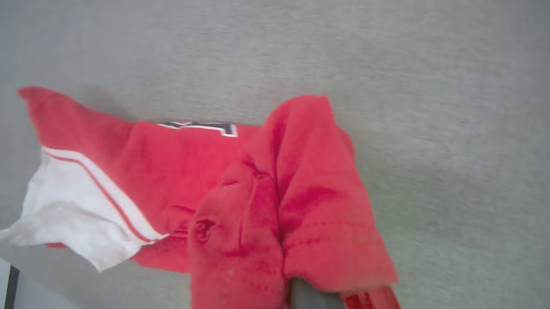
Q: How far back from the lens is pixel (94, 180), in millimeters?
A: 165
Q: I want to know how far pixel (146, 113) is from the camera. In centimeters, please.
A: 21.6
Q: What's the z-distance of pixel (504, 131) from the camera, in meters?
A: 0.140
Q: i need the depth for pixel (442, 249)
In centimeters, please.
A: 14.1
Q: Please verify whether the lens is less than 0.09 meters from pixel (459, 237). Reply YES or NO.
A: NO.
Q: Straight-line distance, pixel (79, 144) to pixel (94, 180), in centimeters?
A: 3.4
